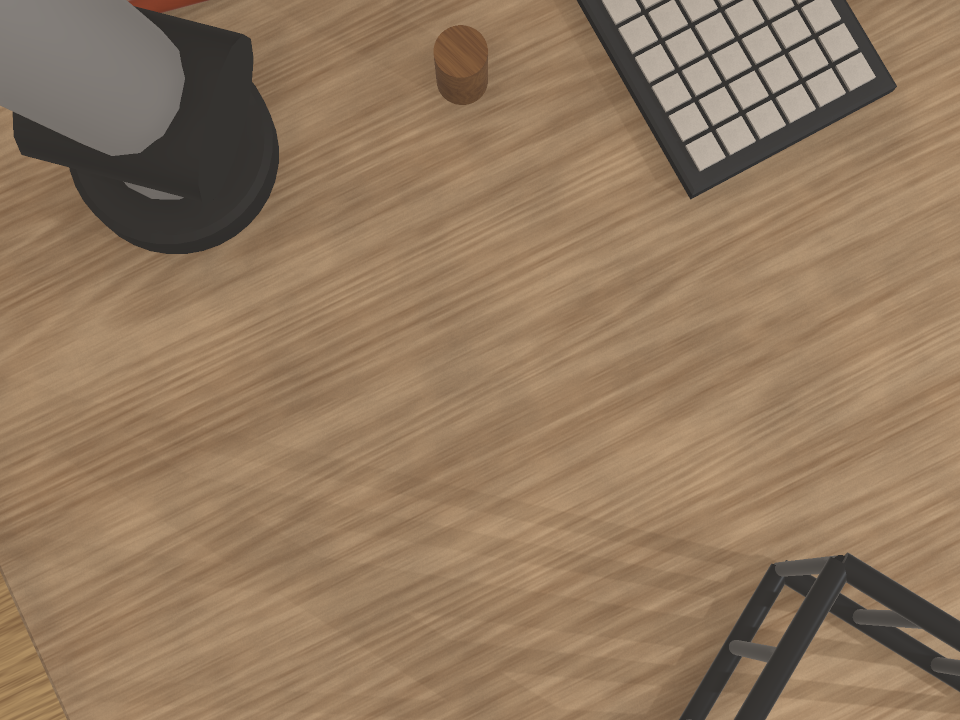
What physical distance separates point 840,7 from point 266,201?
33.7 cm

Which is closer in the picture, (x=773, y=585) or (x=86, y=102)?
(x=86, y=102)

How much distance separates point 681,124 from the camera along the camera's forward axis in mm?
930

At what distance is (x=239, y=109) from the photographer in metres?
0.851

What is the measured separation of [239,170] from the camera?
910 millimetres

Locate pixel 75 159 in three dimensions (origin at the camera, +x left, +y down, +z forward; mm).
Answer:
(195, -97, 815)

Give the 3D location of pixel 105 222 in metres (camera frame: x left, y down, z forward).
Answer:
(0.201, -0.074, 0.910)

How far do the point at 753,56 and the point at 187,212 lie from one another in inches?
12.66

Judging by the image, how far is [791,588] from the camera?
904 mm

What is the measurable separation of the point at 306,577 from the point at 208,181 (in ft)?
0.744

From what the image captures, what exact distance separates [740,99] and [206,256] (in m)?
0.308

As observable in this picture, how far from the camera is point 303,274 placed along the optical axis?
3.075 feet

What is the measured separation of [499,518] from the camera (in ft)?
3.012

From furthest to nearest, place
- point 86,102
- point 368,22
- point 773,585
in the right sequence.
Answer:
point 368,22
point 773,585
point 86,102

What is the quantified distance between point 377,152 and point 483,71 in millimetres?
80

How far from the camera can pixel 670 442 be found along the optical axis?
92.3 centimetres

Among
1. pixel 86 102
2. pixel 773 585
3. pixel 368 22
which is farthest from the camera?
pixel 368 22

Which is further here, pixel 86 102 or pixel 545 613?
pixel 545 613

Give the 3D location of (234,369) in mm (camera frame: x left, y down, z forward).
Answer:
(135, 5, 930)

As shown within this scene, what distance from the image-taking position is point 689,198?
37.08 inches

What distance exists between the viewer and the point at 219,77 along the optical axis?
0.791 m

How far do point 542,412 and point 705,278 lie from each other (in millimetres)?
117
